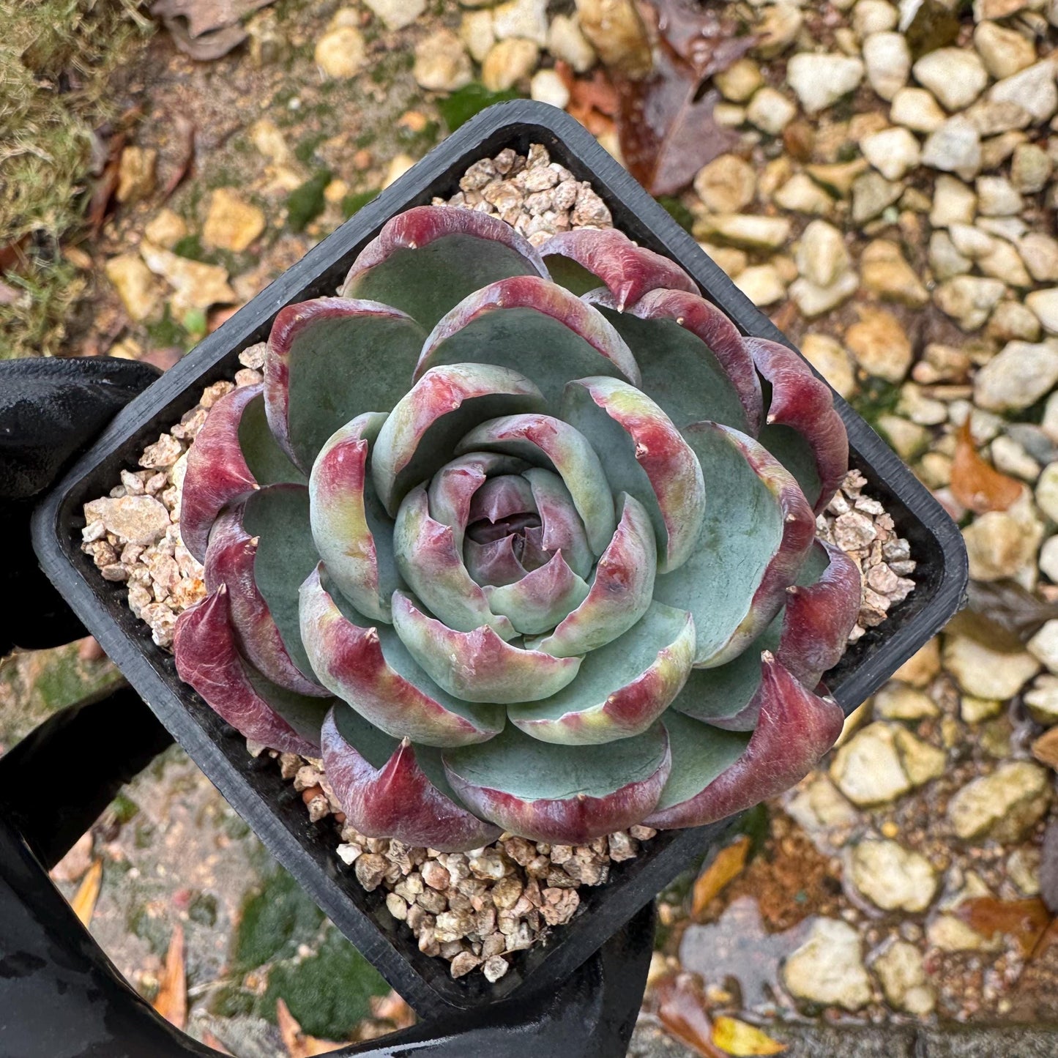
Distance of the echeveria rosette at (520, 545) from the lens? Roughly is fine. about 8in
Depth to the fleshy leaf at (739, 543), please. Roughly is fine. about 8in
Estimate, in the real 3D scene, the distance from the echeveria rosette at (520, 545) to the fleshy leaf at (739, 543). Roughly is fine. about 1in
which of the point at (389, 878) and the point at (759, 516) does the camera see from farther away the point at (389, 878)
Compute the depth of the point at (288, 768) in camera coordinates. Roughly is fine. about 10in
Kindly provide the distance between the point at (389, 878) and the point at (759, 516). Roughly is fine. about 3in
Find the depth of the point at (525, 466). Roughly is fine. about 8in
